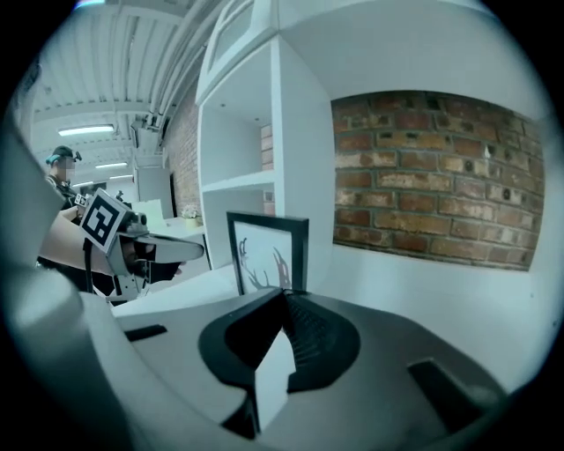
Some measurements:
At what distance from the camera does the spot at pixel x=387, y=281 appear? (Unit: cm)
27.4cm

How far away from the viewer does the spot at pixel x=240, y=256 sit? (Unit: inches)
9.0in

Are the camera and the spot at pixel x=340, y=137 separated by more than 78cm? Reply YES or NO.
NO

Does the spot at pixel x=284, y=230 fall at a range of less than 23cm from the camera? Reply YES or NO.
YES

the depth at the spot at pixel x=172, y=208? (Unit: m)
1.747m

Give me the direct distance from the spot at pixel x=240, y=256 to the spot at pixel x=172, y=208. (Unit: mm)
2267mm

